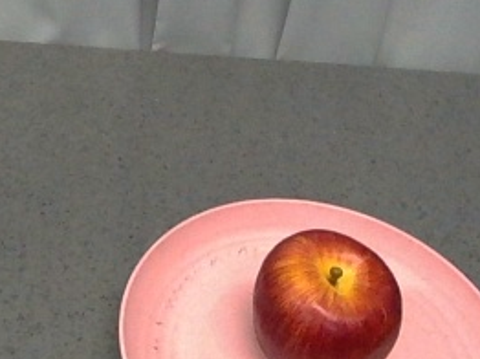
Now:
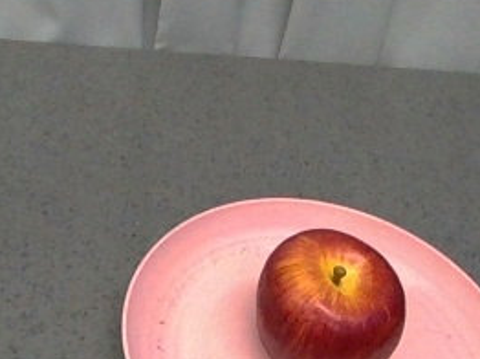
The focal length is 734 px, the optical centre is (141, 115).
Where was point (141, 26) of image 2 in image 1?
[139, 27]
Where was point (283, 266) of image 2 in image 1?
[279, 267]
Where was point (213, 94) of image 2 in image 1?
[210, 95]
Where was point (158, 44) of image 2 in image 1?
[155, 45]
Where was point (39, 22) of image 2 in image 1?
[36, 24]
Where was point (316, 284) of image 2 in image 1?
[312, 285]
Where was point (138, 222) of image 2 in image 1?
[135, 223]
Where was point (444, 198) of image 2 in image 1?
[441, 199]
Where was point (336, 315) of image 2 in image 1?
[332, 316]
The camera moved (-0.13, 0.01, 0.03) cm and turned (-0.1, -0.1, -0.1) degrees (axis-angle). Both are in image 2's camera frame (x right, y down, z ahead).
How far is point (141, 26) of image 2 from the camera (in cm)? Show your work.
In image 1: (139, 27)
Lens distortion: small
Without the rotation = (139, 27) rotated by (0.1, 0.1, 0.1) degrees = (140, 26)
Parallax in x = 140 - 141 = -1 px, too small to triangulate
Depth by eye ≈ 74.5 cm
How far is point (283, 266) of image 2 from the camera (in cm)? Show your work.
In image 1: (279, 267)
Lens distortion: small
Without the rotation = (279, 267) rotated by (0.1, 0.1, 0.1) degrees = (280, 266)
Parallax in x = 280 - 283 = -3 px, too small to triangulate
Depth by eye ≈ 39.3 cm
